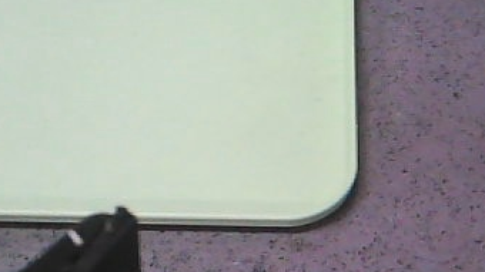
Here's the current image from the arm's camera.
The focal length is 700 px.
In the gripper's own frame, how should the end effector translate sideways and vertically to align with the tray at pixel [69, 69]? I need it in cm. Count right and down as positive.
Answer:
(-15.4, 7.8)
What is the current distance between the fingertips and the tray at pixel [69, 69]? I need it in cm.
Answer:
34.1
